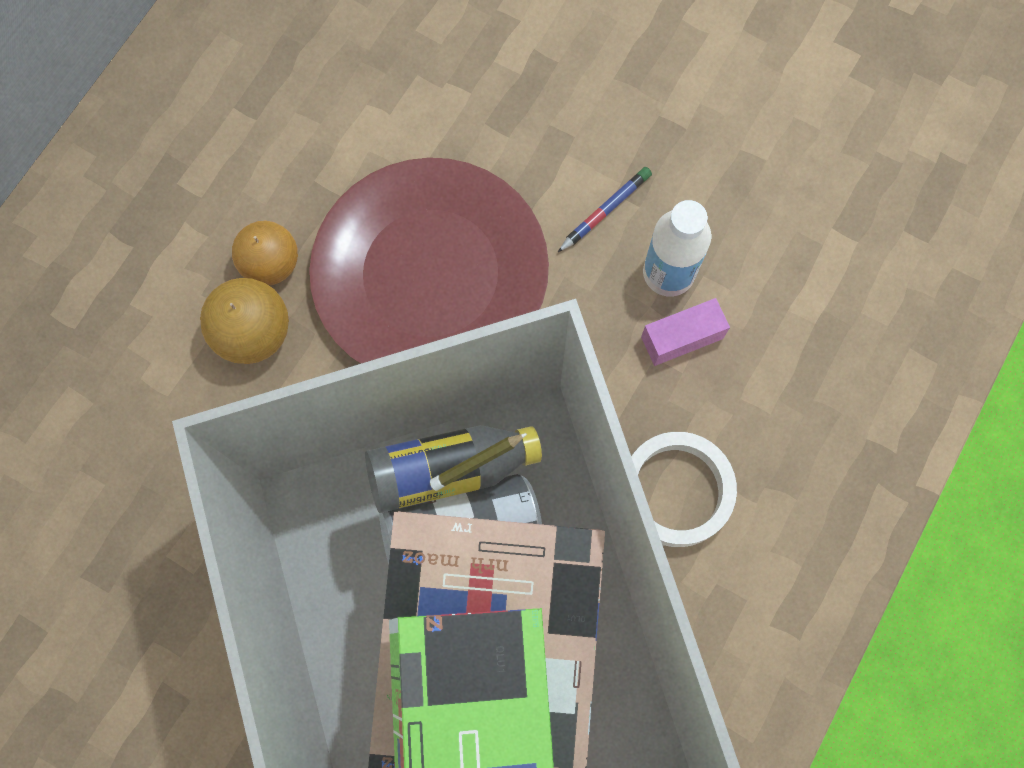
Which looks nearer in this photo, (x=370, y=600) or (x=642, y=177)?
(x=370, y=600)

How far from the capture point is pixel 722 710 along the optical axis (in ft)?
2.95

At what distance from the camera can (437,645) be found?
2.283ft

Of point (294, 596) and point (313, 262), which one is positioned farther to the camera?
point (313, 262)

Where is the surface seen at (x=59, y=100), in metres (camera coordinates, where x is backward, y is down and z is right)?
(-1.031, -0.277, -0.442)

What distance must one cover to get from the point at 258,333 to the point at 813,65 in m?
0.61

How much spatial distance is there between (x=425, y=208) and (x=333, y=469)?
0.27 meters

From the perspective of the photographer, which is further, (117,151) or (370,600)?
(117,151)

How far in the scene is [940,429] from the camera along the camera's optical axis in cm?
96.0

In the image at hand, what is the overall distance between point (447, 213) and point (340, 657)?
423 millimetres

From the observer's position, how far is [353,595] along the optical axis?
92.5 centimetres

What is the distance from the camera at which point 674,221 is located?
0.88 m

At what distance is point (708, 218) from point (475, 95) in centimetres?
26.2

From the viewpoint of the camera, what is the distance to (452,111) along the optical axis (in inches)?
41.31

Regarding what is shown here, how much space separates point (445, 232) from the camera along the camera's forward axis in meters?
1.01

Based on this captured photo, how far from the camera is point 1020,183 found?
1.02 metres

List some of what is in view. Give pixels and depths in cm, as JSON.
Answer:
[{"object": "pencil", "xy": [475, 461], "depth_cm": 79.0}, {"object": "bottle", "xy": [677, 249], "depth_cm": 90.1}]

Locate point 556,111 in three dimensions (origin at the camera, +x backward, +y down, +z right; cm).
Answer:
(-104.8, -27.1, 4.4)
